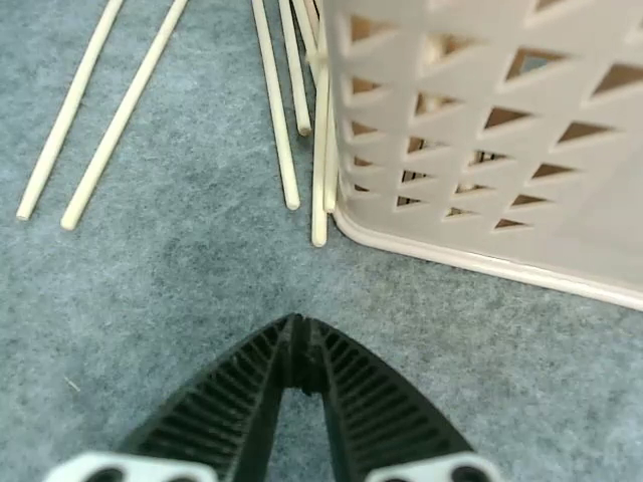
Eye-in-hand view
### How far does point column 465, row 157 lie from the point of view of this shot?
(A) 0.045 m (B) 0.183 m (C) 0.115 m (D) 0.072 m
C

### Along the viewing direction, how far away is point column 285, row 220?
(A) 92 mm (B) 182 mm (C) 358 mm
B

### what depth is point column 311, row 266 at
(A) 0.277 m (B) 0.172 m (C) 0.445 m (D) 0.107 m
B

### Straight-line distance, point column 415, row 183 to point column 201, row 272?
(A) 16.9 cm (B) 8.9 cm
B

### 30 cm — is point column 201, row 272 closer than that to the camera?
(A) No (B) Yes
B

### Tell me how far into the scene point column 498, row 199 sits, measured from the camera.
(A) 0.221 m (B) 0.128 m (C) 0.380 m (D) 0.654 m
B

